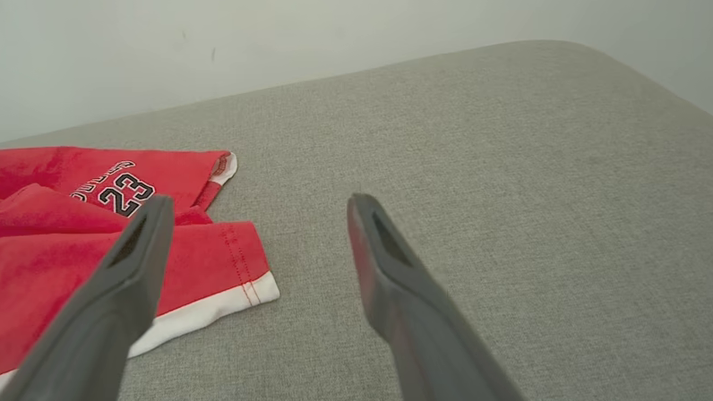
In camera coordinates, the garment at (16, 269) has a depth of 23cm.
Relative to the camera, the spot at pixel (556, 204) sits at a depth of 30cm.
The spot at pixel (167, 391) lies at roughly 22cm from the camera.
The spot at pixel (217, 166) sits 32cm from the camera.
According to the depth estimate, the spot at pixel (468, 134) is 36cm from the camera.
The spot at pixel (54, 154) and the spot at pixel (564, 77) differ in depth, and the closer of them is the spot at pixel (54, 154).
